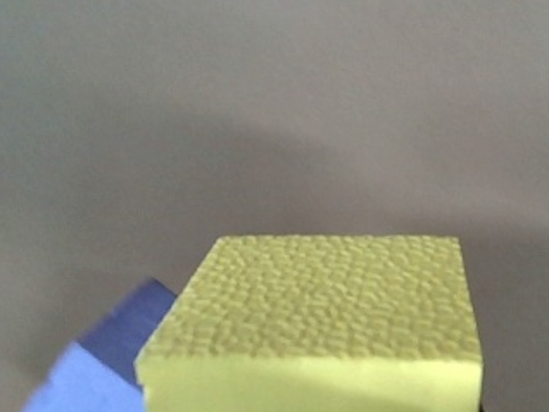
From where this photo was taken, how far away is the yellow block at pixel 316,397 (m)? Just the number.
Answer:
0.117
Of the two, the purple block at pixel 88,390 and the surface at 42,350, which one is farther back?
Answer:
surface at 42,350
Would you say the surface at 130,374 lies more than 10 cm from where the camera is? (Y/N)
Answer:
Y
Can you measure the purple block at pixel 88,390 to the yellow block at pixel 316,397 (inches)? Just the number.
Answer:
5.9
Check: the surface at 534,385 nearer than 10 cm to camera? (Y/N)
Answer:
N
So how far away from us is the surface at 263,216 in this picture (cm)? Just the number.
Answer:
27.3
